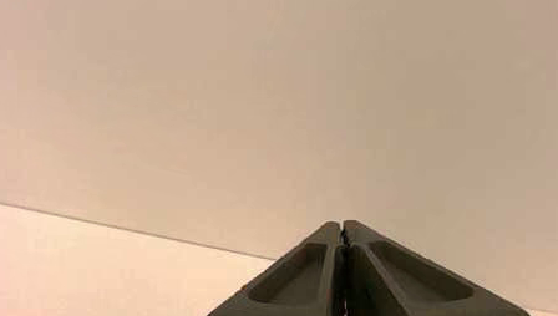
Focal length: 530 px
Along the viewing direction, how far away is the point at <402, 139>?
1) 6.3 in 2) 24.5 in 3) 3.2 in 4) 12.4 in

2

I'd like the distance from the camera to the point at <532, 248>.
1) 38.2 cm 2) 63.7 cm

2

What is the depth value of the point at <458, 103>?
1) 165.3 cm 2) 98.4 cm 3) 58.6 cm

3

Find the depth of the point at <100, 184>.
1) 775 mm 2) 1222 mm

1

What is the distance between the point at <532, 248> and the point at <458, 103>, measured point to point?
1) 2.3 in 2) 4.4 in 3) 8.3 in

3

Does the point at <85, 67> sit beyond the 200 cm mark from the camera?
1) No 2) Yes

1

